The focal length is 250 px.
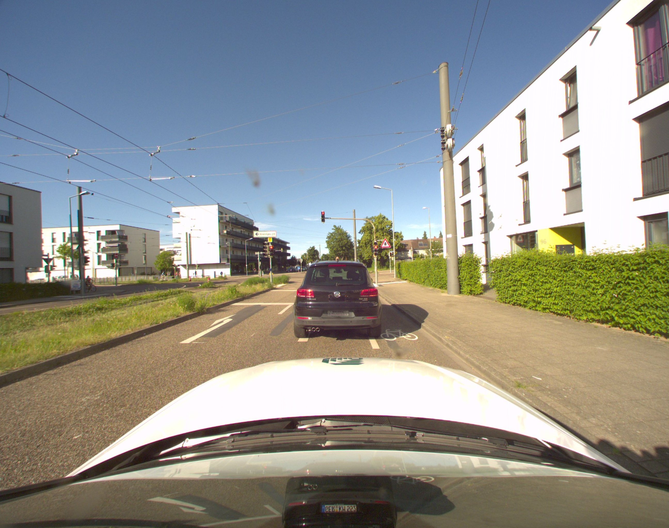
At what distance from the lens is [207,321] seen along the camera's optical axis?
698 cm

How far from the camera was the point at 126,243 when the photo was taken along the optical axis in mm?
60931

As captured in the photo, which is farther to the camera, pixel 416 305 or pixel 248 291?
pixel 248 291

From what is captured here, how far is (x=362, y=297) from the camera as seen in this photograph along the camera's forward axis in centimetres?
474

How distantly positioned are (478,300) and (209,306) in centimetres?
953

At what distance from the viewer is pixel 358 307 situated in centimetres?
478

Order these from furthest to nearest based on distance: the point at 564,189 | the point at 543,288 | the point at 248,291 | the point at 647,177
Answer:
the point at 248,291, the point at 564,189, the point at 647,177, the point at 543,288

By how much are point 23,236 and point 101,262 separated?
47510 millimetres

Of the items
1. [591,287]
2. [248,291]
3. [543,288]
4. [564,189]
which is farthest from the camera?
[248,291]

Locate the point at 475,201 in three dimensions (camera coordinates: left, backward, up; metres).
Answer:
(-8.56, -15.75, 3.80)

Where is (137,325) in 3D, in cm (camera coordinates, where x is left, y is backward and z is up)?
(489, -606, -151)

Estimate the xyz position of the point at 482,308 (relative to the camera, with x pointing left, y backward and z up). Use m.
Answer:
(-4.20, -7.32, -1.33)

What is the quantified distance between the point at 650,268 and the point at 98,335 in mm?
10479

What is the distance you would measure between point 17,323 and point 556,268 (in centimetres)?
1555

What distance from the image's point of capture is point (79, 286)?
71.6ft

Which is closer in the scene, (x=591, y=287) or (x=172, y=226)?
(x=591, y=287)

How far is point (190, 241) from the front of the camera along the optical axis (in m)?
57.0

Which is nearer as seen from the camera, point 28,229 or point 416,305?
point 416,305

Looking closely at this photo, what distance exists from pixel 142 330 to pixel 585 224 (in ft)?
45.2

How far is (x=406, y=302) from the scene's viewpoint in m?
9.41

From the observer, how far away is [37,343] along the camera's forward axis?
5.12 meters

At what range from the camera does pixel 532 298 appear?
6825 mm

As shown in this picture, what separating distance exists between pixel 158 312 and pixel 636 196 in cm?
1444
